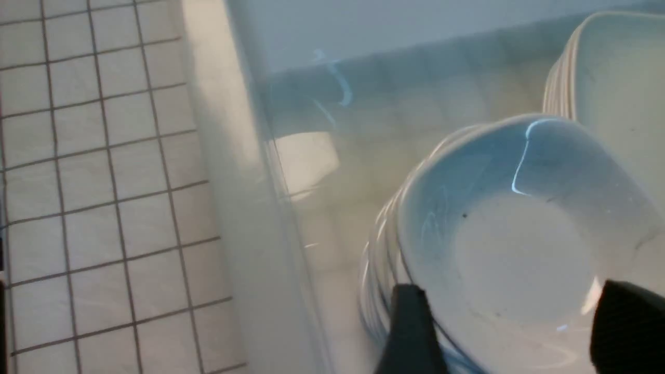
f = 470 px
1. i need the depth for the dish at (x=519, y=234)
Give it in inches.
About 9.8 in from the camera.
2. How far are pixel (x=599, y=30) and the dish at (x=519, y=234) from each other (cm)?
Close to 20.1 cm.
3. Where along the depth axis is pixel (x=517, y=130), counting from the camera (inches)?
Estimated at 9.6 in.
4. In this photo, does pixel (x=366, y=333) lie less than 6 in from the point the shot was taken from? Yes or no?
no
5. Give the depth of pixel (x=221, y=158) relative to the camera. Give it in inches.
8.9 in.
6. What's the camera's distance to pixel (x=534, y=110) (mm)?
About 418 mm from the camera.
